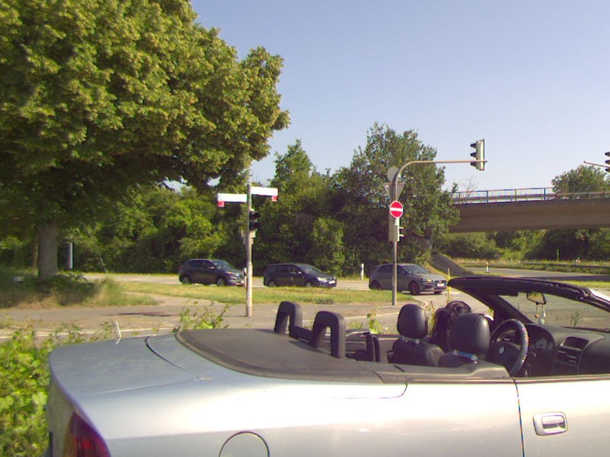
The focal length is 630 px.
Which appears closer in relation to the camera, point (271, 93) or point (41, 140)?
point (41, 140)

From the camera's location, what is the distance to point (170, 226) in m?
58.6

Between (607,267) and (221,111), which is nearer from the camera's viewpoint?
(221,111)

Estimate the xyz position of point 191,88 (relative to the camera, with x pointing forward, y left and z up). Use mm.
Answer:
(19927, 3298, 4030)

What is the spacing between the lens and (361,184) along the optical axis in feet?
174

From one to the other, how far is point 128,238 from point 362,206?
24015 mm

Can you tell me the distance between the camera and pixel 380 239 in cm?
4931

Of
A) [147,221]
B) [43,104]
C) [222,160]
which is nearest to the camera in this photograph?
[43,104]

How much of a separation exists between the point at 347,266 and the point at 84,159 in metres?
28.5

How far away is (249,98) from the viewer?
23051mm

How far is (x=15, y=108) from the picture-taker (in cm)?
1756

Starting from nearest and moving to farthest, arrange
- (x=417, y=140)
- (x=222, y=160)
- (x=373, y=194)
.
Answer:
(x=222, y=160) < (x=373, y=194) < (x=417, y=140)

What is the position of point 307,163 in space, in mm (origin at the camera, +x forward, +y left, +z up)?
(55265, -372, 5355)

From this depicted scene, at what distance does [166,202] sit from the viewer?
6069 centimetres

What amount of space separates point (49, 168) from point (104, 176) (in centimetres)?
171

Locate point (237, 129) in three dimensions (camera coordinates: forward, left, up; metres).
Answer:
(20.92, 2.05, 3.04)

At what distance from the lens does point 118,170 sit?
2249cm

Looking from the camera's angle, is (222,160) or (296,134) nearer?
(222,160)

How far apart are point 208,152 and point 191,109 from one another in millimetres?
1415

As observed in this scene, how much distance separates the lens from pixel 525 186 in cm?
5201

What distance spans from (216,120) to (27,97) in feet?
16.3

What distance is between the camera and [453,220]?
58.0 m

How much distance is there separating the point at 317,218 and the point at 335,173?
17.3ft
